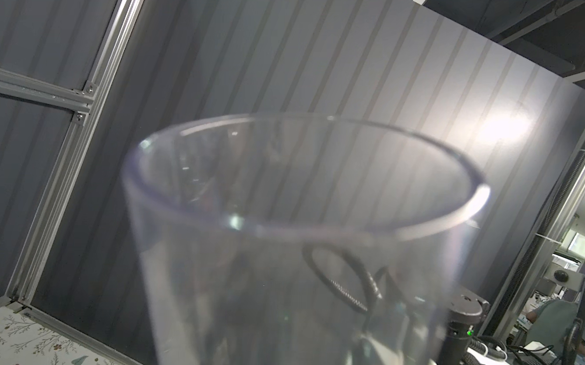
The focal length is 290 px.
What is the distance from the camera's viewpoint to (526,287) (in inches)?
25.45

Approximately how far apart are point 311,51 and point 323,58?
0.029m

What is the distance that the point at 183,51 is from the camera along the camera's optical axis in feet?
2.123

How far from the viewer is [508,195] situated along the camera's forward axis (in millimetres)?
660

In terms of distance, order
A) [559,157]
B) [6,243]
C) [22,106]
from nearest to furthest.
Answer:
1. [22,106]
2. [6,243]
3. [559,157]

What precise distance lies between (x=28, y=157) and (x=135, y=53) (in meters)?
0.295

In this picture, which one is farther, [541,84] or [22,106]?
[541,84]

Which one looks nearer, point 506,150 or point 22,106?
point 22,106

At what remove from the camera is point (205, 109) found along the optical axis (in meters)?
0.656

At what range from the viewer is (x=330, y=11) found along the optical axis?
24.84 inches

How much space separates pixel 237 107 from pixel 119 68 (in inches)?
11.18

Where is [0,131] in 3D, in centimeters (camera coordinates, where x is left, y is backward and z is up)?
(50.9, -49.6, 8.3)

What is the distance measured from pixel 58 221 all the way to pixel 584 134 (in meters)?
1.195

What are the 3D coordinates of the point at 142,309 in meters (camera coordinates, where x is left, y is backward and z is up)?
(0.361, -0.696, -0.284)

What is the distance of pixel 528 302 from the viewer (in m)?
0.663

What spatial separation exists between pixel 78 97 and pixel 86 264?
36.4 centimetres

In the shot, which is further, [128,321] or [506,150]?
[128,321]

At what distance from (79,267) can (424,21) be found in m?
0.943

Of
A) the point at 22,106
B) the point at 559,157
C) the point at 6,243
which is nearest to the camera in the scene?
the point at 22,106

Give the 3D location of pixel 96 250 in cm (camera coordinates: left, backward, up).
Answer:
(46.8, -68.9, -15.0)

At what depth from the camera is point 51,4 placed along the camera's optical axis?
0.486 metres

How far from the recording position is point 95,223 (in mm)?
683

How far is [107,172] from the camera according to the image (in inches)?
26.51
